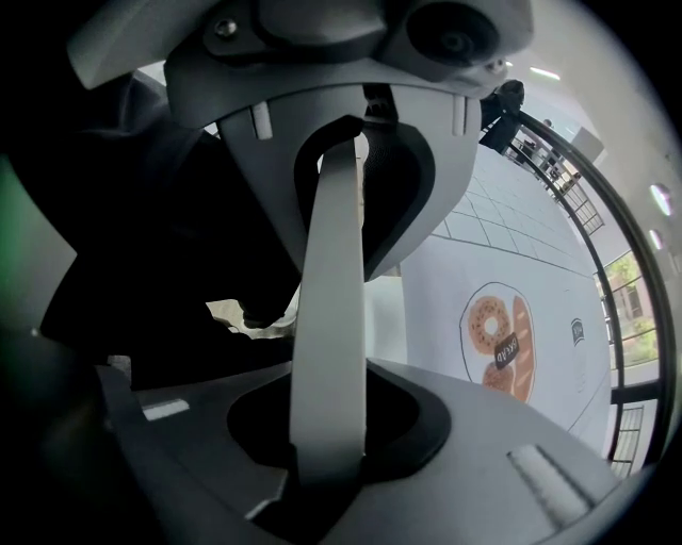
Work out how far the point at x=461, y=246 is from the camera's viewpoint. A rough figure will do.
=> 6 in
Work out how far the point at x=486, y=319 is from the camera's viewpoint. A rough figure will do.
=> 5 in
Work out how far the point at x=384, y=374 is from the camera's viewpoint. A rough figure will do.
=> 3 in
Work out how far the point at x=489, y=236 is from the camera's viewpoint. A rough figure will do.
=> 7 in
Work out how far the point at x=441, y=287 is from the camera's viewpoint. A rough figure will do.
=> 5 in
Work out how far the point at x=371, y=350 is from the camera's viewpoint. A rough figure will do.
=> 5 in
